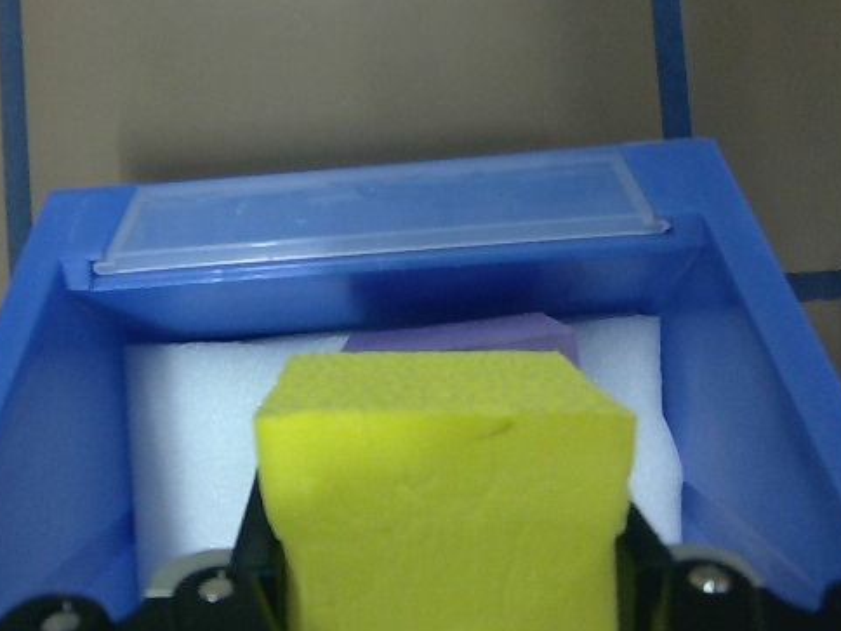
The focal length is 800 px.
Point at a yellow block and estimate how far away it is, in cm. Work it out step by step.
Position in the image: (445, 494)
Opposite edges: (263, 492), (626, 492)
Apparent size = 626 - 263 = 363 px
Physical size ~ 5.9 cm
Depth = focal length * physical size / apparent size = 800 * 5.9 / 363 = 13.0 cm
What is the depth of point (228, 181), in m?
0.242
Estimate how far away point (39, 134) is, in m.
0.292
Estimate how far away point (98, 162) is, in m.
0.290
